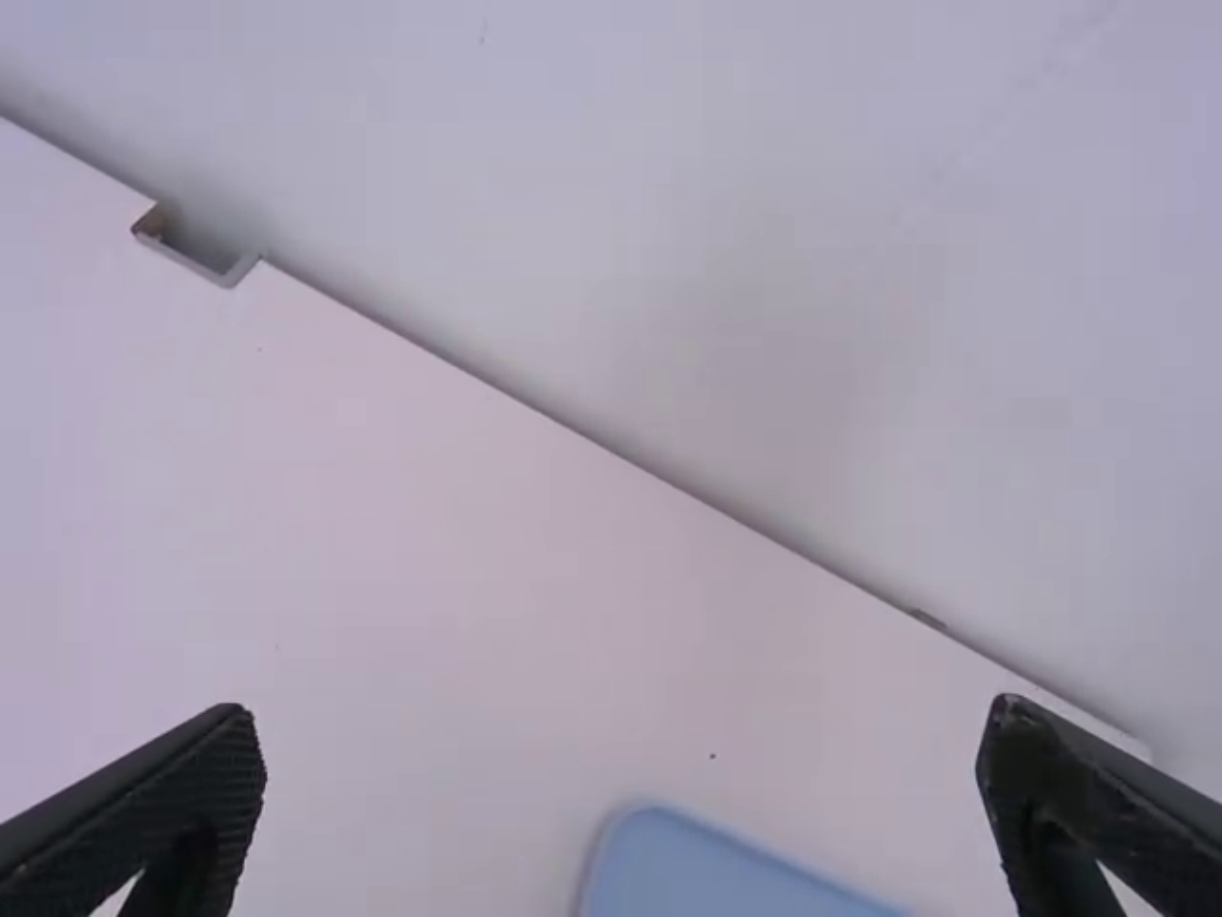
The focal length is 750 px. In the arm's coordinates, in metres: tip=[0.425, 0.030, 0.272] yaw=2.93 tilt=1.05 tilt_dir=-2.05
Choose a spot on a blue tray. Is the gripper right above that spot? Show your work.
Blue tray: pixel (663, 864)
Spot straight below the gripper: (331, 865)
Offset right in the image ≈ 0.168 m
Offset up in the image ≈ 0.003 m
Image right, in the arm's axes = (cos(yaw), sin(yaw)) = (cos(2.93), sin(2.93)) = (-0.978, 0.210)
Image up, in the arm's axes = (-sin(yaw), cos(yaw)) = (-0.210, -0.978)
Move = offset right * image right + offset up * image up = 0.168 * (-0.978, 0.210) + 0.003 * (-0.210, -0.978) = (-0.165, 0.032) m
Target = tip + move = (0.425, 0.030) + (-0.165, 0.032) = (0.260, 0.062) m
Length of the move = sqrt((-0.165)^2 + 0.032^2) = 0.168 m
Lined up (within 0.02 m)? 0.168 >= 0.02, so no
